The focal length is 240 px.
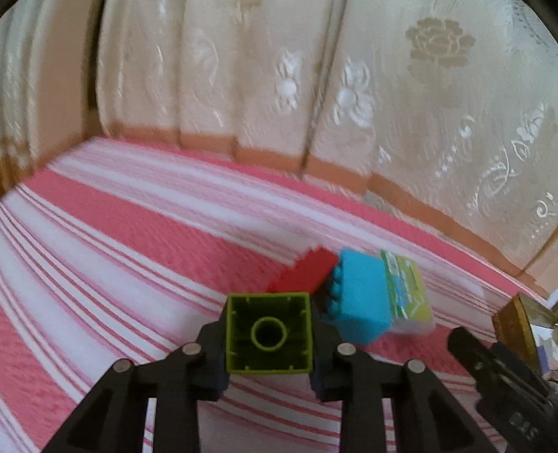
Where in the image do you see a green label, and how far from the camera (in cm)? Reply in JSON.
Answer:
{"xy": [408, 294], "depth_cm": 16.1}

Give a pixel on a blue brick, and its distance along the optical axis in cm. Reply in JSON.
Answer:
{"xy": [360, 296], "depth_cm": 14.3}

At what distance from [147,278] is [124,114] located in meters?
0.326

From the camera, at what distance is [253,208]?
24.5 centimetres

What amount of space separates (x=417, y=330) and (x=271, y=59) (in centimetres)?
30.2

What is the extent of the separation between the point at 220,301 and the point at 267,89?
0.790ft

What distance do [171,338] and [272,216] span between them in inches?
6.15

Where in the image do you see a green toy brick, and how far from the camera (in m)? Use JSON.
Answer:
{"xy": [269, 333], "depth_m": 0.085}

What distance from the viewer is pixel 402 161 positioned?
0.940 feet

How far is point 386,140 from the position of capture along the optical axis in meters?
0.284

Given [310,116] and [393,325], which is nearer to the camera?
[393,325]

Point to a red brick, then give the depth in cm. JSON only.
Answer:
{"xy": [302, 271], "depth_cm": 14.6}

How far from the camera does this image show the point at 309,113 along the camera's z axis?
26.1cm

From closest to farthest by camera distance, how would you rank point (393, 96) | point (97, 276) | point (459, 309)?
1. point (97, 276)
2. point (459, 309)
3. point (393, 96)

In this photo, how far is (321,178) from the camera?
311 millimetres

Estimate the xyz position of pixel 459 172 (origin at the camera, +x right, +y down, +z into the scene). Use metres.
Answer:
(0.246, -0.079, 0.246)

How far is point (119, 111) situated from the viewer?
11.91 inches

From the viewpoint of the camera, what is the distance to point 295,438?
89 mm

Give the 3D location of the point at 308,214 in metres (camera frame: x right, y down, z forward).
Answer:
(0.033, -0.014, 0.261)

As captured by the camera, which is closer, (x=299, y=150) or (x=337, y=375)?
(x=337, y=375)

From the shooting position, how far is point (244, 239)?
0.674ft
